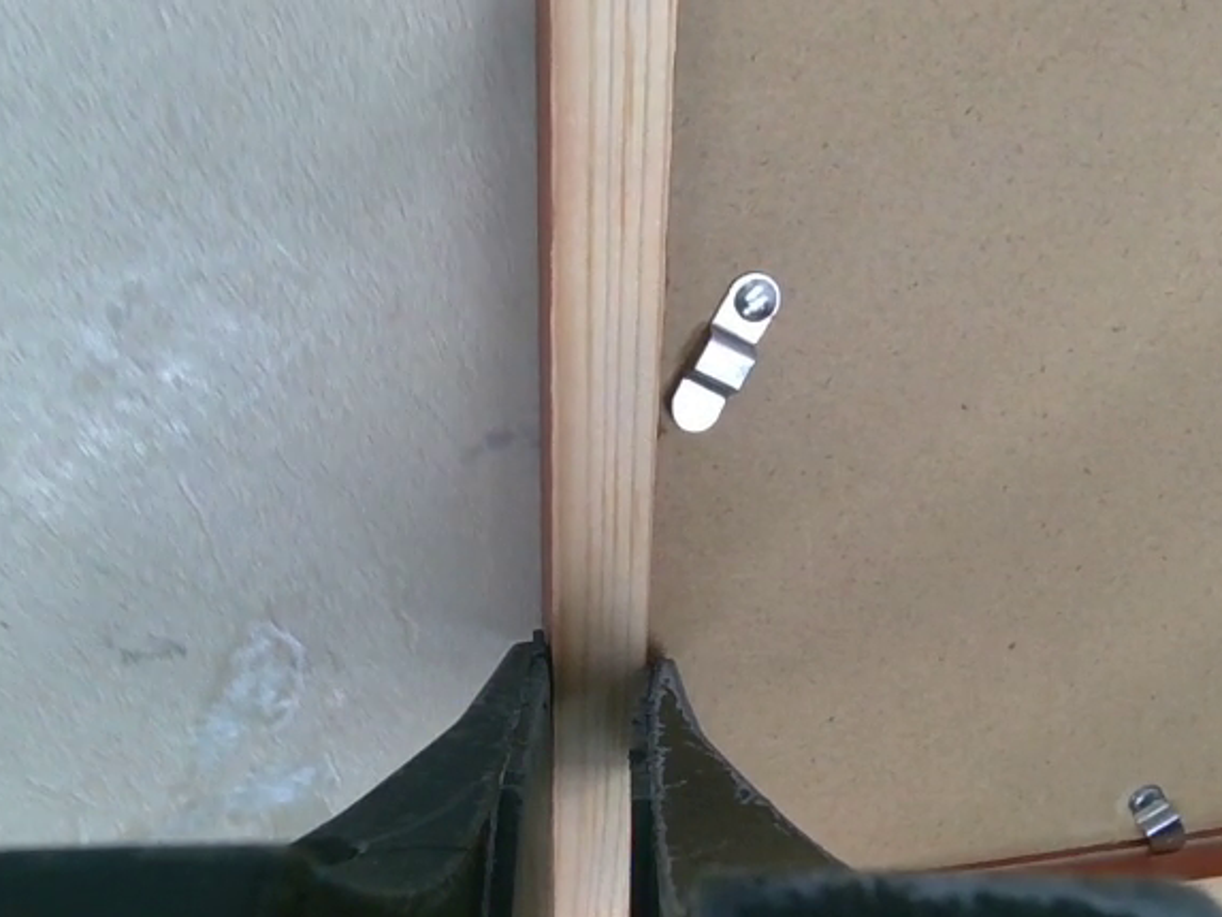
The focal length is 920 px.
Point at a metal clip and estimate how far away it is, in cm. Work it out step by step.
Pixel: (713, 378)
Endpoints: (686, 429), (766, 278)
Span in pixels = √((766 - 686)² + (429 - 278)²) = 171 px
Real span ≈ 2.4 cm
Distance = focal length × real span / span in pixels = 920 × 2.4 / 171 = 12.9 cm
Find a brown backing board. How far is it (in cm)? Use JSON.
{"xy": [1097, 510], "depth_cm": 15.6}
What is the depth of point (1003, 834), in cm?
19.3
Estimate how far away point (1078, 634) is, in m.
0.169
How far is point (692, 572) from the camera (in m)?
0.147
